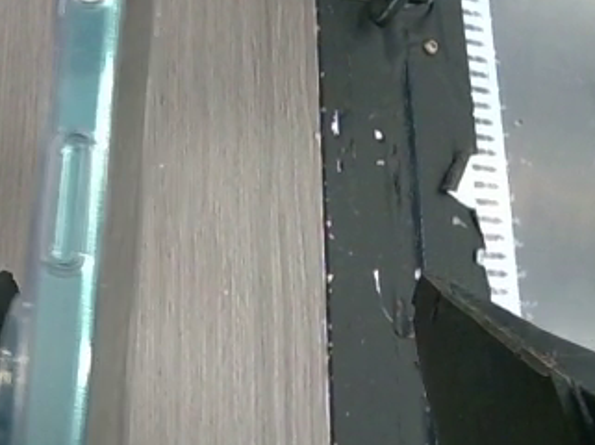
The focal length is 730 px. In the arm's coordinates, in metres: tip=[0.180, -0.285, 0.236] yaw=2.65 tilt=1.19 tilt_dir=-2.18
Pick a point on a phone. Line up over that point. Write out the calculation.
Phone: at (58, 403)
Going straight down, the gripper lands at: (92, 368)
Error right in the image: about -0.033 m
Error up in the image: about -0.023 m
Image right, in the arm's axes = (cos(yaw), sin(yaw)) = (cos(2.65), sin(2.65)) = (-0.882, 0.472)
Image up, in the arm's axes = (-sin(yaw), cos(yaw)) = (-0.472, -0.882)
Move = error right * image right + error up * image up = -0.033 * (-0.882, 0.472) + (-0.023) * (-0.472, -0.882) = (0.040, 0.005) m
Goal = tip + move = (0.180, -0.285) + (0.040, 0.005) = (0.220, -0.280) m
Distance to move = sqrt(0.040^2 + 0.005^2) = 0.040 m
Lined up already (within 0.02 m)? 0.040 >= 0.02, so no
